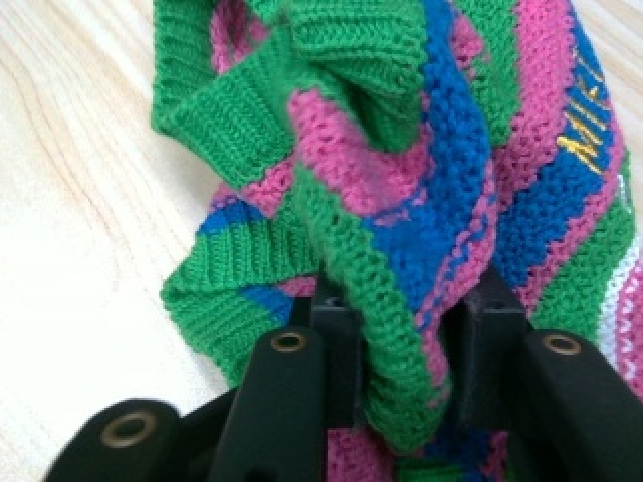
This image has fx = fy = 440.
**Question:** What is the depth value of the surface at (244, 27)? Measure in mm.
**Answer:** 104 mm

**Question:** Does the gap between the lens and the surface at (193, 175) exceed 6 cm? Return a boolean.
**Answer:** true

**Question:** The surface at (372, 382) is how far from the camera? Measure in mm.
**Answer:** 79 mm

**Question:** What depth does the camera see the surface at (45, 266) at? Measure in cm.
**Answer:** 12.6 cm

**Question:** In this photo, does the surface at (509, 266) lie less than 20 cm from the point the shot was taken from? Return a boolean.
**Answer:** true

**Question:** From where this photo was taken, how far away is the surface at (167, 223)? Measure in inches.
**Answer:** 5.0 in

